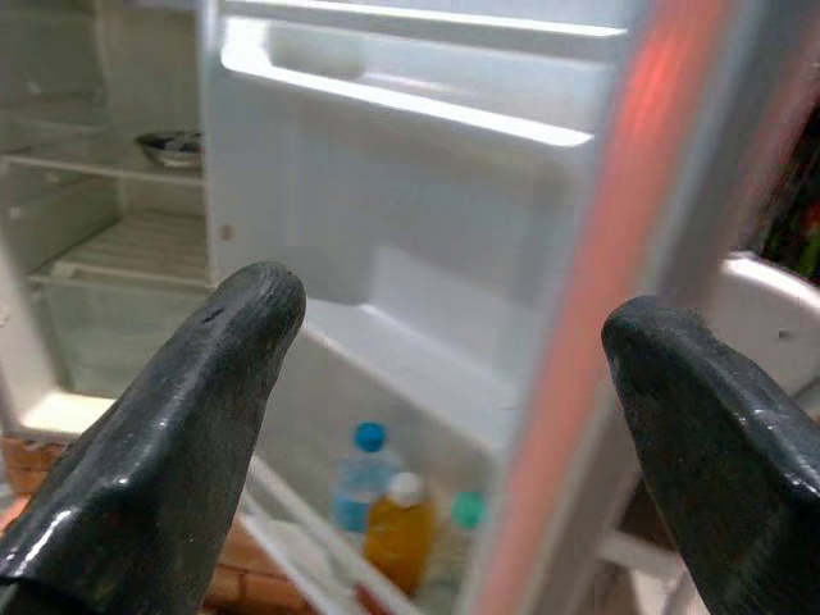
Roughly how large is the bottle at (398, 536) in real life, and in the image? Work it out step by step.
Actual span ≈ 10.1 cm
Endpoints: (388, 578), (414, 475)
Apparent span = √((414 − 388)² + (578 − 475)²) = 106 px
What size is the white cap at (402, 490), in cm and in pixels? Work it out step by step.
Actual span ≈ 3.2 cm
Endpoints: (388, 490), (423, 490)
Apparent span = 423 − 388 = 35 px
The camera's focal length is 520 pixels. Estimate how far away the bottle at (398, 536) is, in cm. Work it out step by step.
Depth = focal length × actual span ÷ apparent span = 520 × 10.1 ÷ 106 = 49.5 cm
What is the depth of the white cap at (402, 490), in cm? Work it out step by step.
Depth = focal length × actual span ÷ apparent span = 520 × 3.2 ÷ 35 = 47.5 cm
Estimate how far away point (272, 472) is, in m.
0.580
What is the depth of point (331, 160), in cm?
45.1
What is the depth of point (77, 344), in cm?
81.9
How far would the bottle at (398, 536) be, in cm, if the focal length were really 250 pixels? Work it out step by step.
Depth = focal length × actual span ÷ apparent span = 250 × 10.1 ÷ 106 = 23.8 cm
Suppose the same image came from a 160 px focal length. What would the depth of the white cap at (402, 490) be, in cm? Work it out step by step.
Depth = focal length × actual span ÷ apparent span = 160 × 3.2 ÷ 35 = 14.6 cm
